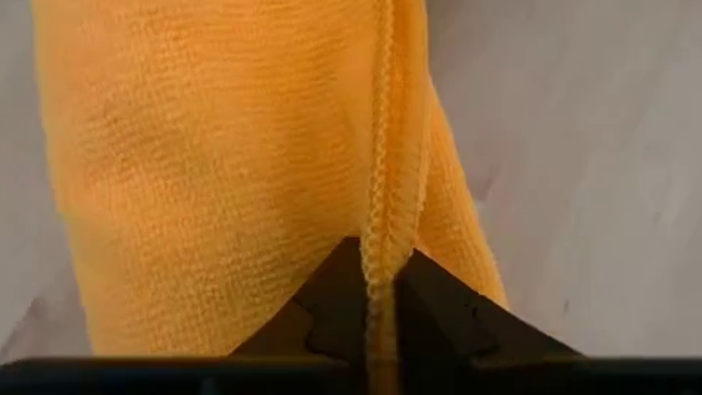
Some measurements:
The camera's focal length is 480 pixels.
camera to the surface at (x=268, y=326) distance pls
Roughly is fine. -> Roughly 3 inches.
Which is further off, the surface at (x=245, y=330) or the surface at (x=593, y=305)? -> The surface at (x=593, y=305).
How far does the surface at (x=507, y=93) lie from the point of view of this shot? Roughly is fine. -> Roughly 5 inches.
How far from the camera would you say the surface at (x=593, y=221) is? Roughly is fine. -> Roughly 5 inches.
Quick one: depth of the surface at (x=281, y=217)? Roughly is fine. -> Roughly 4 inches.
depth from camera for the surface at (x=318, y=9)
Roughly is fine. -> Roughly 4 inches.
